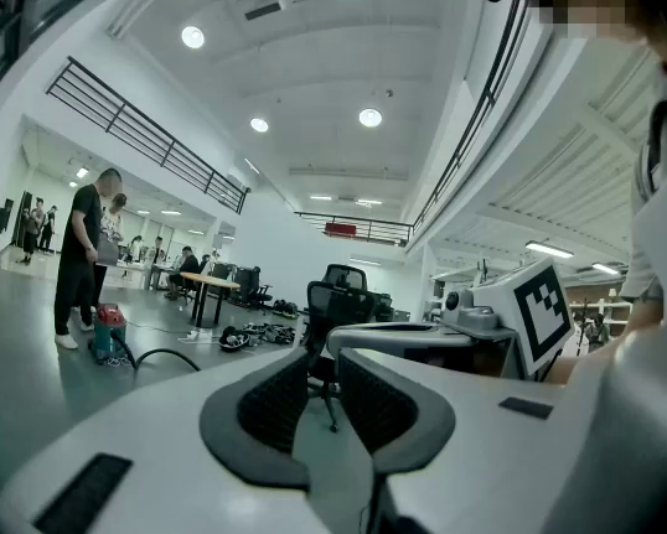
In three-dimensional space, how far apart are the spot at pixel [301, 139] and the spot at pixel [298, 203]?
approx. 415 centimeters
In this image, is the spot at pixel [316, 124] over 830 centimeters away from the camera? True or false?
false
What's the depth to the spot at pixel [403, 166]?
approx. 647 centimeters
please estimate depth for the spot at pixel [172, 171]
approx. 342 centimeters
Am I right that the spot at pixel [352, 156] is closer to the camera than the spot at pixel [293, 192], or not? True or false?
true
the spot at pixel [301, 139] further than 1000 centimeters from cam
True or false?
false
